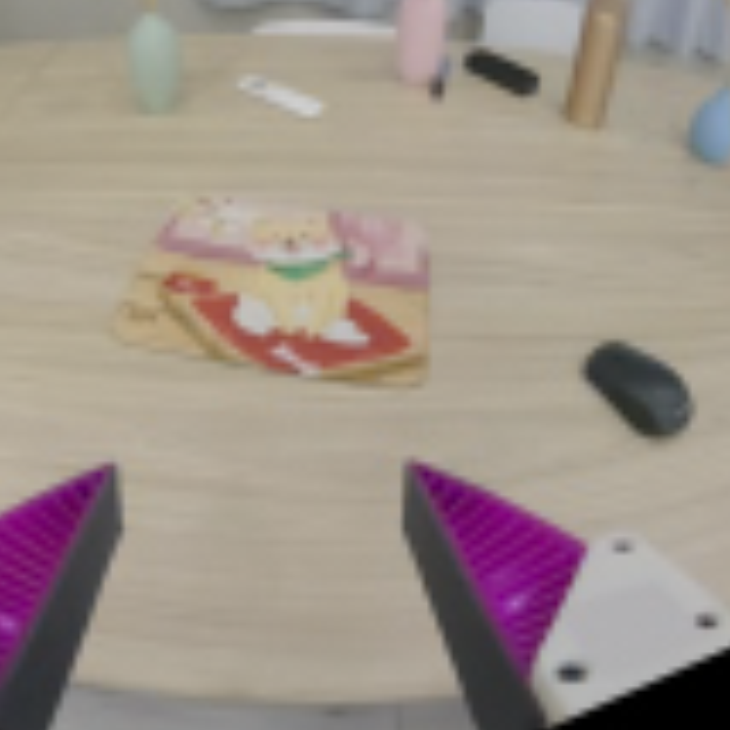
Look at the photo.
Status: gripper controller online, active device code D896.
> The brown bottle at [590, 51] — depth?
27.8 inches
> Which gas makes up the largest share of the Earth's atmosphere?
Nitrogen makes up the largest share of the Earth's atmosphere.
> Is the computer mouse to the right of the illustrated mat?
Yes, it is.
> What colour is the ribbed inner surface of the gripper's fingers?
The ribbed inner surface of the gripper's fingers is purple.
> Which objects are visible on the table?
An illustrated mat, a computer mouse, a white remote-like object, a dark elongated object, a pale green vase-like object, and pink, brown and blue objects
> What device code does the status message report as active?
The active device code is D896.
